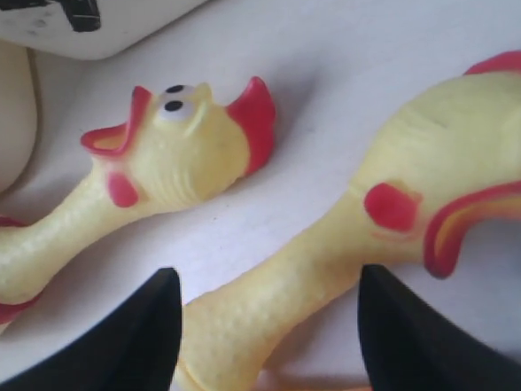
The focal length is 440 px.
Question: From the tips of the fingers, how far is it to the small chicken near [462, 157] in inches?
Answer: 2.6 in

